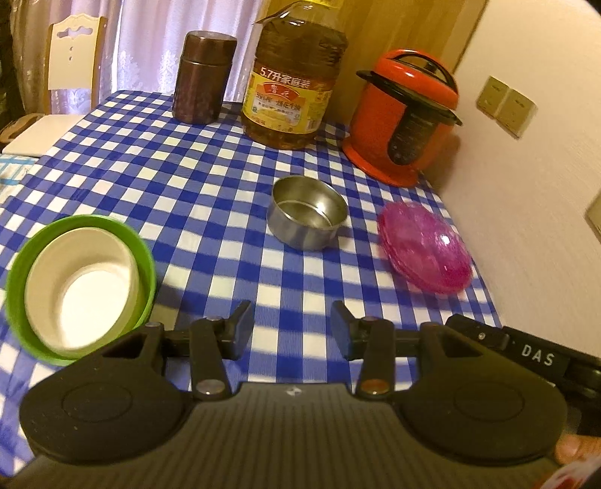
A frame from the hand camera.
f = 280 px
What's the extra depth of the spot at (244, 29) beyond the spot at (75, 120), in mm?
Answer: 149 mm
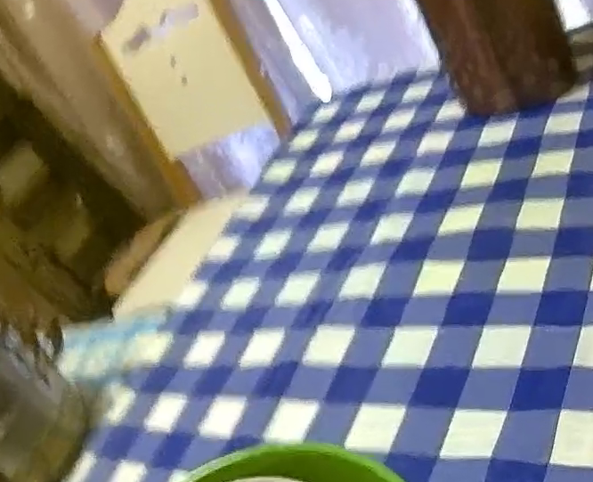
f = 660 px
What's the extra depth of the spot at (340, 312) beyond the spot at (580, 445), in mm?
Answer: 163 mm
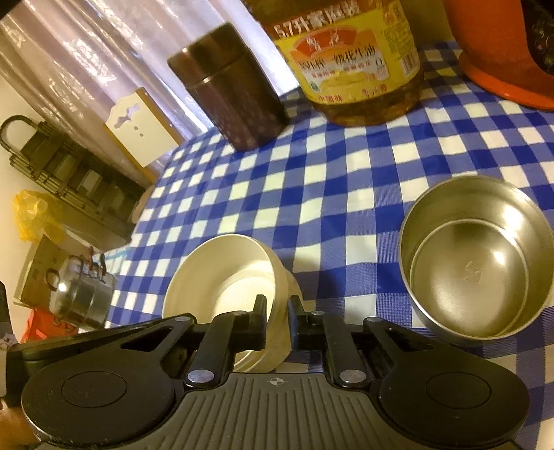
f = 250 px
What's the extra depth of the spot at (153, 55) beyond the spot at (159, 227), in mm?
Answer: 604 mm
